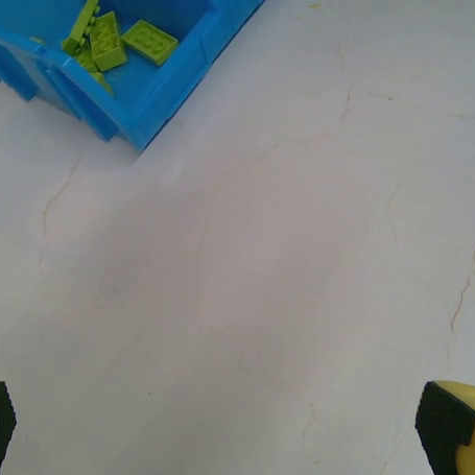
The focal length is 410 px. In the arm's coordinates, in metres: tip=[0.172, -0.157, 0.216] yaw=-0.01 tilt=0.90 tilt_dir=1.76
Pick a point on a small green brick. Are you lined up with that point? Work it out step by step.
Small green brick: at (145, 39)
Where the gripper would land, going straight down: (289, 425)
Offset right in the image ~ -0.115 m
Offset up in the image ~ 0.380 m
Image right, in the arm's axes = (cos(yaw), sin(yaw)) = (cos(-0.01), sin(-0.01)) = (1.000, -0.010)
Image up, in the arm's axes = (-sin(yaw), cos(yaw)) = (0.010, 1.000)
Move = offset right * image right + offset up * image up = -0.115 * (1.000, -0.010) + 0.380 * (0.010, 1.000) = (-0.111, 0.381) m
New position = tip + move = (0.172, -0.157) + (-0.111, 0.381) = (0.061, 0.224) m
Length of the move = sqrt((-0.111)**2 + 0.381**2) = 0.397 m
Lined up (within 0.02 m)? 0.397 >= 0.02, so no
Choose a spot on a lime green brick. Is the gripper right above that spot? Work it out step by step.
Lime green brick: at (108, 51)
Where the gripper would land, going straight down: (289, 425)
Offset right in the image ~ -0.154 m
Offset up in the image ~ 0.365 m
Image right, in the arm's axes = (cos(yaw), sin(yaw)) = (cos(-0.01), sin(-0.01)) = (1.000, -0.010)
Image up, in the arm's axes = (-sin(yaw), cos(yaw)) = (0.010, 1.000)
Move = offset right * image right + offset up * image up = -0.154 * (1.000, -0.010) + 0.365 * (0.010, 1.000) = (-0.150, 0.367) m
New position = tip + move = (0.172, -0.157) + (-0.150, 0.367) = (0.022, 0.210) m
Length of the move = sqrt((-0.150)**2 + 0.367**2) = 0.396 m
Lined up (within 0.02 m)? 0.396 >= 0.02, so no
